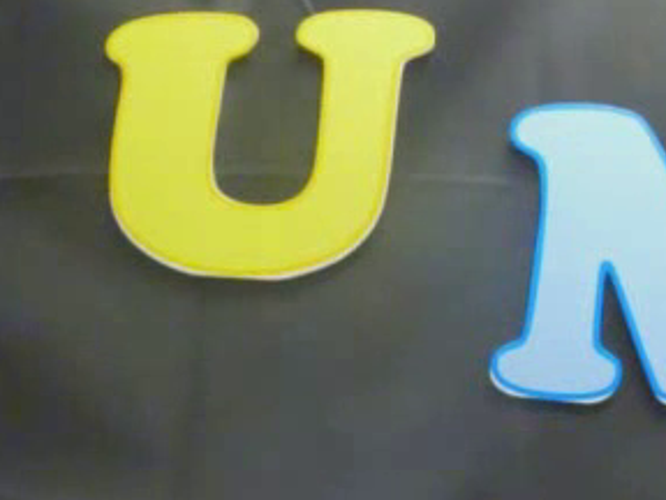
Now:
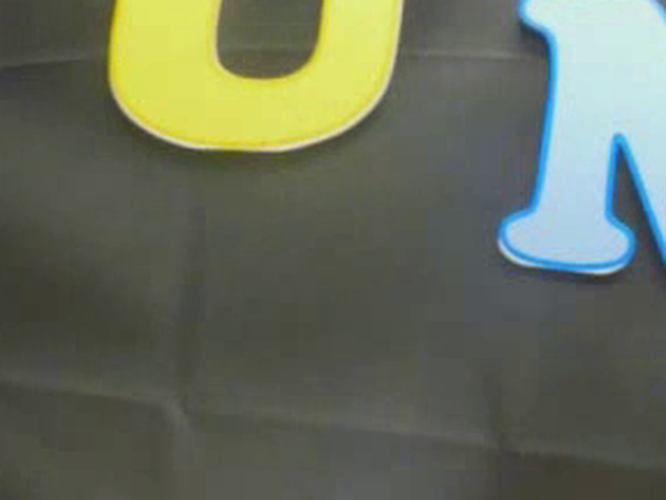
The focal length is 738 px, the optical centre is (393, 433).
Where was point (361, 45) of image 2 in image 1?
[355, 171]
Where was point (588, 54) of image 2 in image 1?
[577, 178]
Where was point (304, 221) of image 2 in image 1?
[300, 349]
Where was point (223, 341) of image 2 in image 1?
[222, 464]
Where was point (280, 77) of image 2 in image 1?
[277, 203]
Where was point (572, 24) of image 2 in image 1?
[561, 146]
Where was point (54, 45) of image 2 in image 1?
[55, 156]
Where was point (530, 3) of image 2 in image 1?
[521, 124]
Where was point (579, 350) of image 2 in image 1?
[567, 474]
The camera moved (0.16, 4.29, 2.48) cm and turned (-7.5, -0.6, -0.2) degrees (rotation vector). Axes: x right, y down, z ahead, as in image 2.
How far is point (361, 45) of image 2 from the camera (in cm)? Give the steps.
Match in image 1: (355, 171)
Lens distortion: too large to triangulate
Depth by eye ≈ 62.4 cm
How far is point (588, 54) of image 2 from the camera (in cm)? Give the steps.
Match in image 1: (577, 178)
Lens distortion: too large to triangulate
Depth by eye ≈ 60.1 cm
